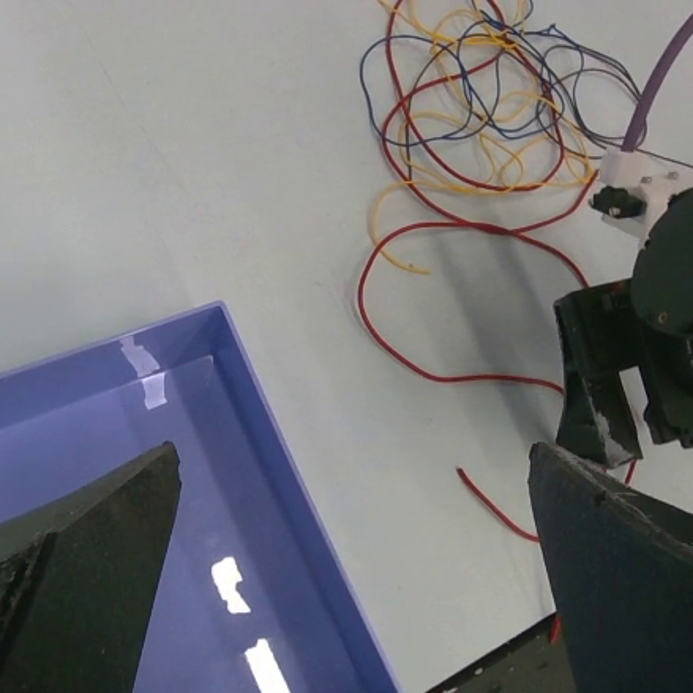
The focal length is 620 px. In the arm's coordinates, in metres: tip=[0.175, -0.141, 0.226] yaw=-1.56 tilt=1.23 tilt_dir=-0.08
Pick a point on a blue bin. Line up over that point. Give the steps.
Blue bin: at (264, 663)
Spot straight below the gripper: (257, 538)
Error right in the image ~ 0.006 m
Error up in the image ~ -0.066 m
Image right, in the arm's axes = (cos(yaw), sin(yaw)) = (cos(-1.56), sin(-1.56)) = (0.011, -1.000)
Image up, in the arm's axes = (-sin(yaw), cos(yaw)) = (1.000, 0.011)
Move = error right * image right + error up * image up = 0.006 * (0.011, -1.000) + (-0.066) * (1.000, 0.011) = (-0.066, -0.007) m
Goal = tip + move = (0.175, -0.141) + (-0.066, -0.007) = (0.109, -0.148) m
Distance to move = sqrt((-0.066)**2 + (-0.007)**2) = 0.066 m
Lined up already (within 0.02 m)? 0.066 >= 0.02, so no
